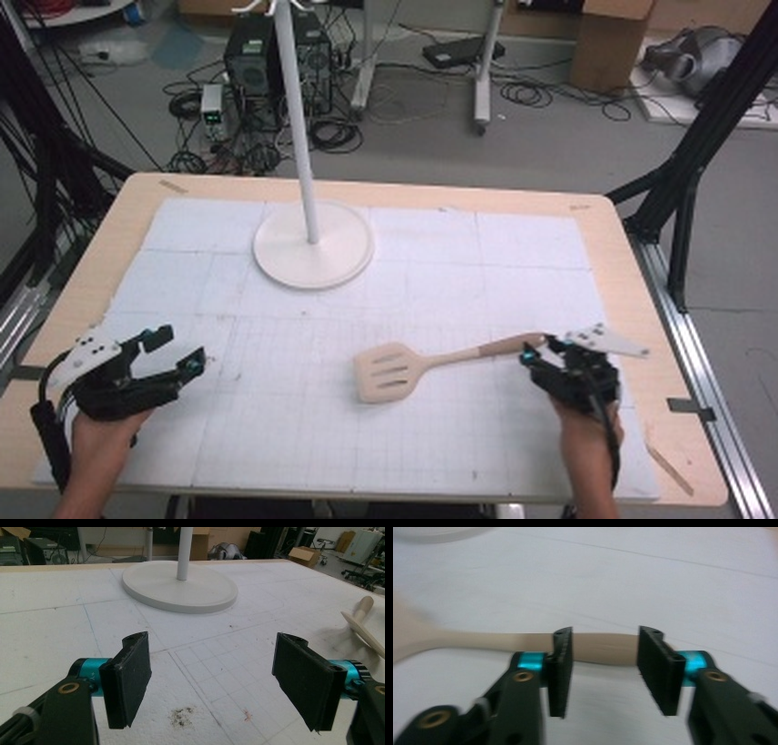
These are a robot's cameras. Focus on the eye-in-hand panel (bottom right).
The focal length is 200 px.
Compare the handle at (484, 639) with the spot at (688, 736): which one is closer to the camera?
The spot at (688, 736)
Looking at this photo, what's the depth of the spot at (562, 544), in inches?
~10.7 inches
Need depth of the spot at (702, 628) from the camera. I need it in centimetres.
~17.3 centimetres
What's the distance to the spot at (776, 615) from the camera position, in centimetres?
~18.0 centimetres
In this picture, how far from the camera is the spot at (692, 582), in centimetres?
~21.3 centimetres
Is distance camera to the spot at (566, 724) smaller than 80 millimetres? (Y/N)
N
